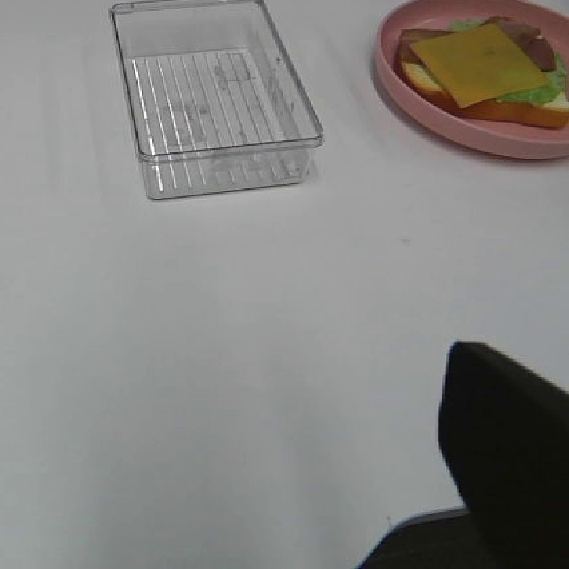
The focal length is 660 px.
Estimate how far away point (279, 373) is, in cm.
39.7
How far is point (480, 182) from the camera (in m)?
0.510
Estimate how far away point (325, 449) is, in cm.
36.8
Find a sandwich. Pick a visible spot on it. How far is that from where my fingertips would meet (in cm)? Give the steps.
Where the fingertips would meet: at (193, 392), depth ≈ 12.1 cm
Sandwich: at (492, 68), depth ≈ 55.3 cm
Ahead = object depth - fingertip depth = 55.3 - 12.1 = 43.2 cm
Right of the fingertips ≈ 24.8 cm
Down from the fingertips ≈ -15.7 cm
Total distance = √(ahead² + right² + down²) = √(43.2² + 24.8² + (-15.7)²) = 52.2 cm
